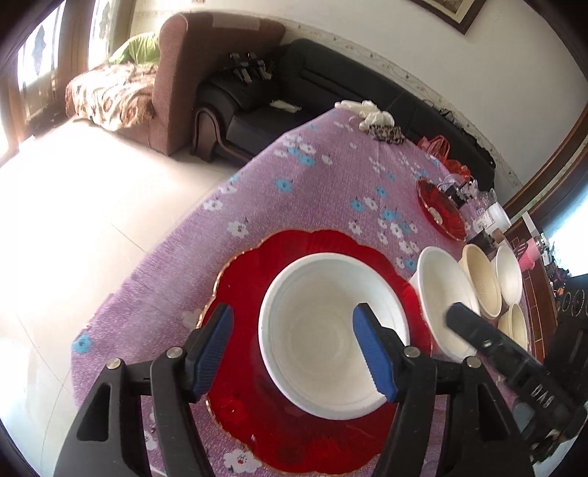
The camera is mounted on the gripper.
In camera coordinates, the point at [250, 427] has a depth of 122 millimeters.
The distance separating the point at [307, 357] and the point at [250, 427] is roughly 70 millimeters.
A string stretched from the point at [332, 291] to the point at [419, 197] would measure 326 millimeters.
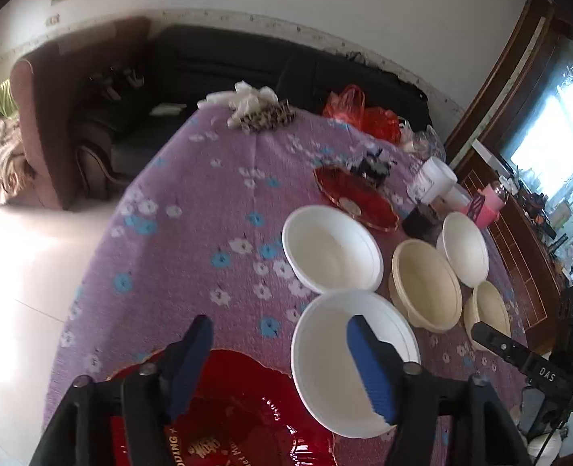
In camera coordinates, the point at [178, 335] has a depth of 204 millimeters.
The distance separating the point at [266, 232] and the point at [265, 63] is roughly 1277 millimeters.
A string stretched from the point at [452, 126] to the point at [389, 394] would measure 2215 millimeters.
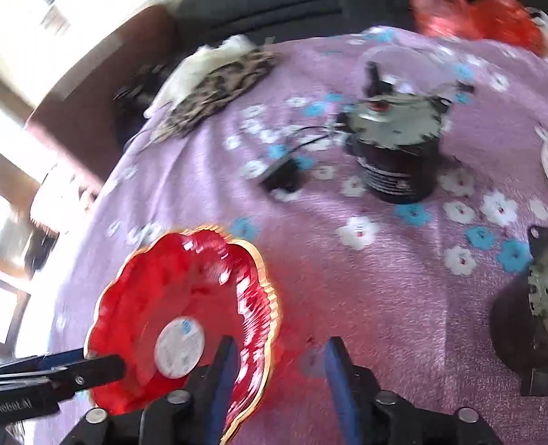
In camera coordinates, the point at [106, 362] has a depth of 141 millimeters.
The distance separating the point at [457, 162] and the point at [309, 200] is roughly 116 millimeters.
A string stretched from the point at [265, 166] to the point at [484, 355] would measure 213 millimeters.
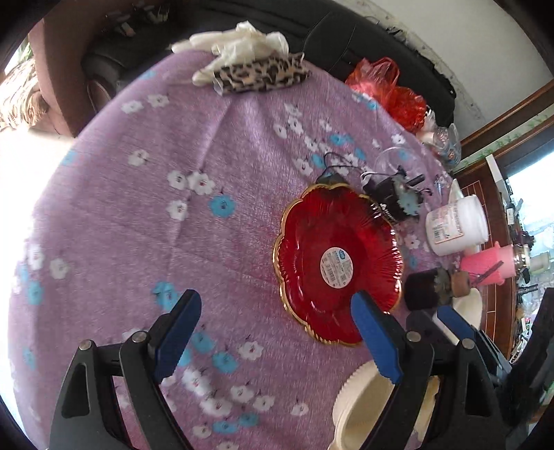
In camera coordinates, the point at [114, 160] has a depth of 151 millimeters.
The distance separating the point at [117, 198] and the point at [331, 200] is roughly 212 millimeters.
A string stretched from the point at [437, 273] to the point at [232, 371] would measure 260 millimeters.
